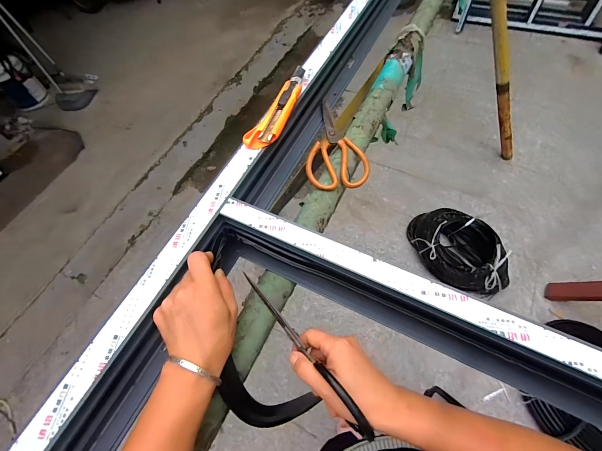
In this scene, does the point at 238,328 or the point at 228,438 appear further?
the point at 228,438

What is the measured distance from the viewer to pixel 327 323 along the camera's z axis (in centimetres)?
142.4

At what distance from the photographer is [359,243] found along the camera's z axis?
162.4 centimetres

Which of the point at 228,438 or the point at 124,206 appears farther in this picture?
the point at 124,206

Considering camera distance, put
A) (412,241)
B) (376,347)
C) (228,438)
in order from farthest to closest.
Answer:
(412,241), (376,347), (228,438)

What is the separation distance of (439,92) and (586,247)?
1.382m

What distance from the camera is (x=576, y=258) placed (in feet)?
4.844

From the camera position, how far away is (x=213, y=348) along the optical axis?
0.971ft

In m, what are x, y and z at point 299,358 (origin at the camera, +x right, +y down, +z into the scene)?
(-0.002, 0.152, 0.329)

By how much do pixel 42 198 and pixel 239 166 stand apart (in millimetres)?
1881

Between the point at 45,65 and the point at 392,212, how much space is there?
257.2cm

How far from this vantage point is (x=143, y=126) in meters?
2.028

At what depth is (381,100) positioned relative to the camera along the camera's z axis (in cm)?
55.3

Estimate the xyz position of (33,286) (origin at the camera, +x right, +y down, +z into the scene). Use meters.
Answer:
(-1.369, 0.311, 1.475)

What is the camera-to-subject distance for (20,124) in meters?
2.055

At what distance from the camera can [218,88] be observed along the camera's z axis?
2.244 m

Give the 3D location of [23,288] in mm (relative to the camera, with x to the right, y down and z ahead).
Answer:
(-1405, 320, 1459)

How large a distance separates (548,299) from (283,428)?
1376 mm

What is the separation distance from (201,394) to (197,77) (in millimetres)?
2536

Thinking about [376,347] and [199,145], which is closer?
[376,347]

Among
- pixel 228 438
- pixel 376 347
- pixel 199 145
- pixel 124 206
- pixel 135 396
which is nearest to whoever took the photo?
pixel 135 396

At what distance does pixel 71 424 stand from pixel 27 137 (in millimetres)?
2567

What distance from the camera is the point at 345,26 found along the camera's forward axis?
554 millimetres
